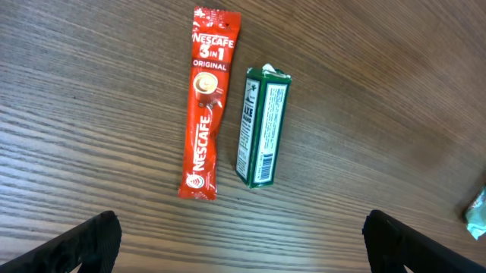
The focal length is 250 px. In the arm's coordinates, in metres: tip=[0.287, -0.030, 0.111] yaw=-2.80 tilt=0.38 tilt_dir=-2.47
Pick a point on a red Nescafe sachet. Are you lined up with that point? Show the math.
Red Nescafe sachet: pixel (204, 106)
Spot straight below the gripper: (191, 133)
Gap right in the picture ~ 0.012 m
Gap up in the picture ~ 0.021 m
Picture right, in the arm's axes = (cos(yaw), sin(yaw)) = (cos(-2.80), sin(-2.80)) = (-0.942, -0.335)
Picture up, in the arm's axes = (-sin(yaw), cos(yaw)) = (0.335, -0.942)
Move = gap right * picture right + gap up * picture up = 0.012 * (-0.942, -0.335) + 0.021 * (0.335, -0.942) = (-0.004, -0.024) m
New position = tip + move = (0.287, -0.030) + (-0.004, -0.024) = (0.283, -0.054) m
Length of the move = sqrt((-0.004)**2 + (-0.024)**2) = 0.024 m
Lined up (within 0.02 m)? 0.024 >= 0.02, so no
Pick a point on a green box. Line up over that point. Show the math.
Green box: pixel (260, 130)
Spot straight below the gripper: (191, 133)
Gap right in the picture ~ 0.050 m
Gap up in the picture ~ 0.004 m
Picture right, in the arm's axes = (cos(yaw), sin(yaw)) = (cos(-2.80), sin(-2.80)) = (-0.942, -0.335)
Picture up, in the arm's axes = (-sin(yaw), cos(yaw)) = (0.335, -0.942)
Move = gap right * picture right + gap up * picture up = 0.050 * (-0.942, -0.335) + 0.004 * (0.335, -0.942) = (-0.046, -0.021) m
New position = tip + move = (0.287, -0.030) + (-0.046, -0.021) = (0.241, -0.051) m
Length of the move = sqrt((-0.046)**2 + (-0.021)**2) = 0.051 m
Lined up already (within 0.02 m)? 0.051 >= 0.02, so no
